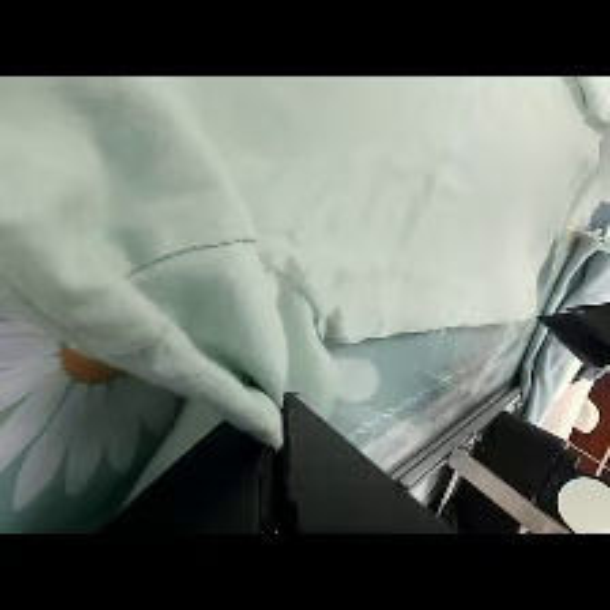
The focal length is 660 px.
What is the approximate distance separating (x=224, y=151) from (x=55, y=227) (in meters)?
0.068

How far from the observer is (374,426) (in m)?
0.430

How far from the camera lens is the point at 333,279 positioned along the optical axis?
297mm

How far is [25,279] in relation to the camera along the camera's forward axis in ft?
0.546

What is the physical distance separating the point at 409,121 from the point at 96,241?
17.9cm

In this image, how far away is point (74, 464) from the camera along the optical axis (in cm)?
21.4

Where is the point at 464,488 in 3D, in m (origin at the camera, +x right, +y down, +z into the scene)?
(0.186, 0.179, 0.676)

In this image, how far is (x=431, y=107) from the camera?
31.5 cm

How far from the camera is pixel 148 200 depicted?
0.192m

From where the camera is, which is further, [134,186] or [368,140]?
[368,140]

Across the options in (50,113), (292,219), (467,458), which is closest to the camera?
(50,113)

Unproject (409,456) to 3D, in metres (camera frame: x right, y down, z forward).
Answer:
(0.102, 0.114, 0.530)

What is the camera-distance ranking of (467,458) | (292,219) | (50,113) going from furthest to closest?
(467,458), (292,219), (50,113)

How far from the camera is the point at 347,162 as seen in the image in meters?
0.277

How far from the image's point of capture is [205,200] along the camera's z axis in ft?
0.679

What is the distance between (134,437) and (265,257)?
82mm

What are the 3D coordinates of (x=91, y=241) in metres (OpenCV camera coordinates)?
(-0.053, -0.020, 0.179)

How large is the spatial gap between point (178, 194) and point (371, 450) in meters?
0.292

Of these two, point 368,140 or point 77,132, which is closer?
point 77,132

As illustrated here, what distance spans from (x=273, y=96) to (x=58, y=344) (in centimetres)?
10.8

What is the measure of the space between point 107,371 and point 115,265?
0.042 metres

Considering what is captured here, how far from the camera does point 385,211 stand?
32.0 centimetres

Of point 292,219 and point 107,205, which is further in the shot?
point 292,219
